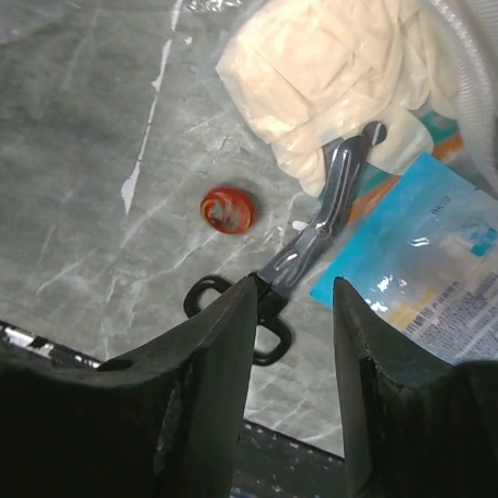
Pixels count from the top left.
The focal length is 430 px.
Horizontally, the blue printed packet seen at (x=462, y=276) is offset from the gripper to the right.
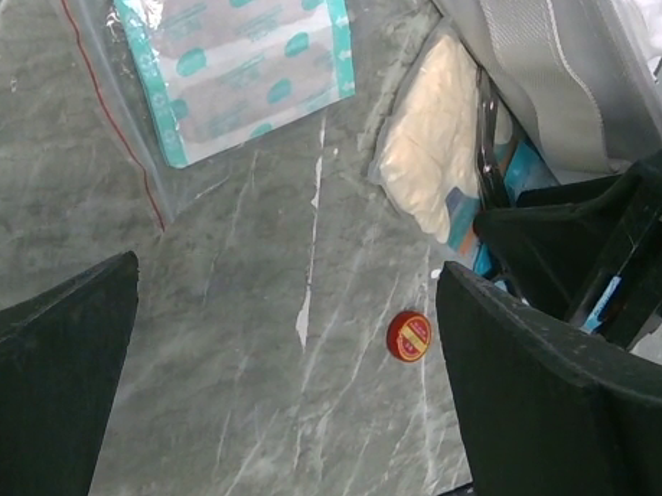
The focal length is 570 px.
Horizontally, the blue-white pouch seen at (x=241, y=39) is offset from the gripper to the left.
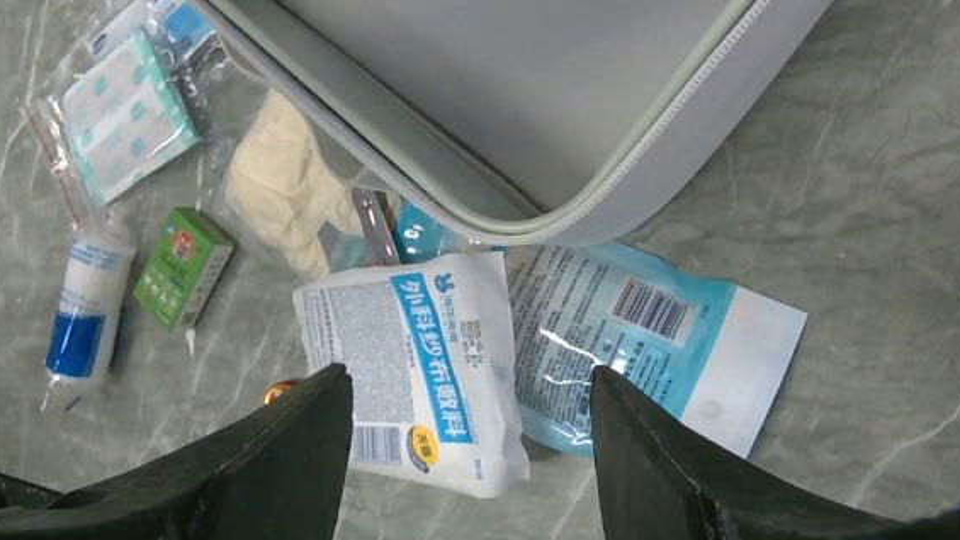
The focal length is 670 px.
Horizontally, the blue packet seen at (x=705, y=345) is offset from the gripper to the right.
